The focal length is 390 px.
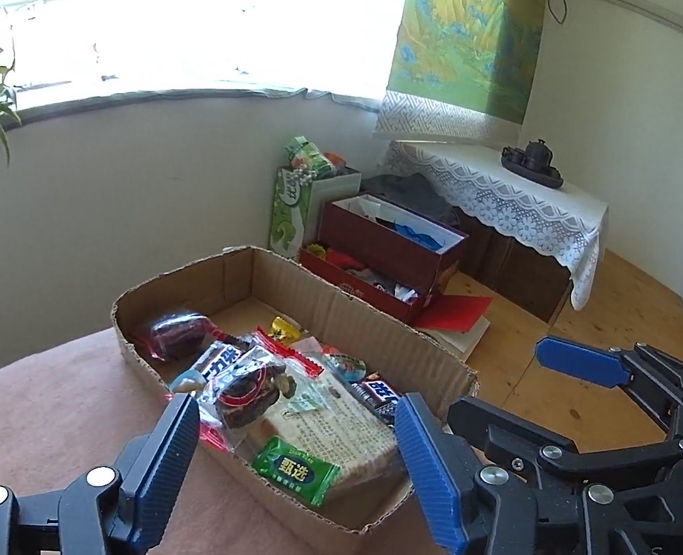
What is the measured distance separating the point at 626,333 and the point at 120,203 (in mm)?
1517

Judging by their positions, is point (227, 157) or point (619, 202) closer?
point (227, 157)

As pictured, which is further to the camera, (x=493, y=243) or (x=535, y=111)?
(x=535, y=111)

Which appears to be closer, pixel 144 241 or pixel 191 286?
pixel 191 286

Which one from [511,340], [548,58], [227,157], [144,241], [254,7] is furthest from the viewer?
[548,58]

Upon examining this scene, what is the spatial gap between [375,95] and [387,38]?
180 millimetres

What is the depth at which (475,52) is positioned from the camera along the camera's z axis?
128.1cm

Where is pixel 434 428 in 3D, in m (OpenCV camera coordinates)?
(0.025, 0.039, 0.094)

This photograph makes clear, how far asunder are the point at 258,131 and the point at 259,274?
53.7 cm

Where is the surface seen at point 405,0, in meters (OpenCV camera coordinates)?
(0.207, -0.788, 0.888)

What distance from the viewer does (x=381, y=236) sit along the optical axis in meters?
0.83

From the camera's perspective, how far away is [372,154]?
115.1cm

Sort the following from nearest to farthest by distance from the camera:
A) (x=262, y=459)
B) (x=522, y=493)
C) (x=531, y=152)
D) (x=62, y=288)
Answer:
(x=522, y=493), (x=262, y=459), (x=62, y=288), (x=531, y=152)

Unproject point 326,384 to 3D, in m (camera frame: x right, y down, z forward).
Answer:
(-0.010, 0.078, 0.274)

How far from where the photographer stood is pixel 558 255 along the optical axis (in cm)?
92.5

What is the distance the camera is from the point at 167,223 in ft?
2.44

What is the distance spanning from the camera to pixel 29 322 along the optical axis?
565mm

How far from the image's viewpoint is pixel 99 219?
61.3 cm

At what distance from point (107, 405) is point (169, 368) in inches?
2.54

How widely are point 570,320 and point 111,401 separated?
121.3 centimetres

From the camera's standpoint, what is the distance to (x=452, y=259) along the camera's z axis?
840mm

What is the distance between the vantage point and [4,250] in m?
0.48

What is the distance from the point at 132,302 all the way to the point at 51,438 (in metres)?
0.13
